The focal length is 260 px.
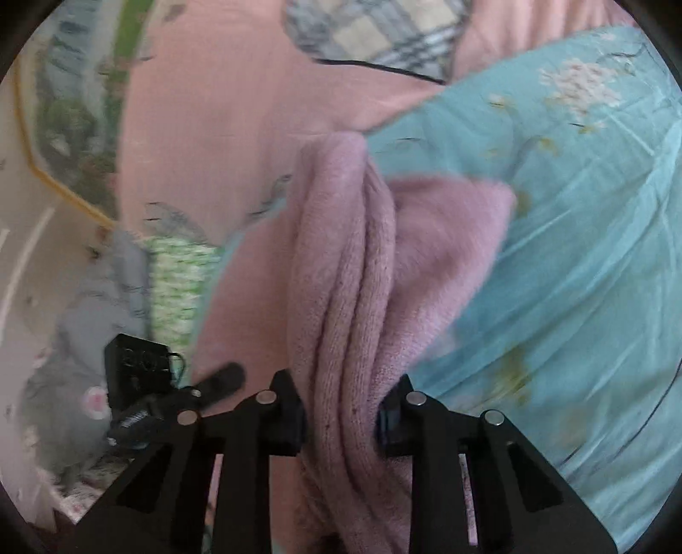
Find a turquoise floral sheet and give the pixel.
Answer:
(576, 238)

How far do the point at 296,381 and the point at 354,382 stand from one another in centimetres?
2.0

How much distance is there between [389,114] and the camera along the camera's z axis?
23.4 cm

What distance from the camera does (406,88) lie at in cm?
20.4

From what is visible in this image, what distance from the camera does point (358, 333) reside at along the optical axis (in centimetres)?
8.3

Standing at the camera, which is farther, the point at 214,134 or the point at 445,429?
the point at 214,134

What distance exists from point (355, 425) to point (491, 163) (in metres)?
0.164

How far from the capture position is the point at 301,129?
27.0 centimetres

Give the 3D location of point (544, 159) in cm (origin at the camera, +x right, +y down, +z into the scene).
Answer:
(11.8, -7.3, 10.3)

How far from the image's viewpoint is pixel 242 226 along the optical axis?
18.34 inches

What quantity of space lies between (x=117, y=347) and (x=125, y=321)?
49.8 centimetres

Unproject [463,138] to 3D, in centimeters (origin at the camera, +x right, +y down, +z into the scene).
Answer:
(8.8, -10.5, 15.1)

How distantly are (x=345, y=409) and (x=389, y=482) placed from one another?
0.109 feet

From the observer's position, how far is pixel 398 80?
0.198 meters

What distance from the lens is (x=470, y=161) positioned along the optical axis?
14.6cm

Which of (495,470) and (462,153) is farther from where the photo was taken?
(462,153)

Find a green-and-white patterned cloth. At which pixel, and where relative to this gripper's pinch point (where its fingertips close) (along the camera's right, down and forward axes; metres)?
(178, 281), offset (-0.391, -0.047, 0.426)

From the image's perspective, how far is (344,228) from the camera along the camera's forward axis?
3.66 inches

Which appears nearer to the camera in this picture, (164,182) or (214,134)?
(214,134)
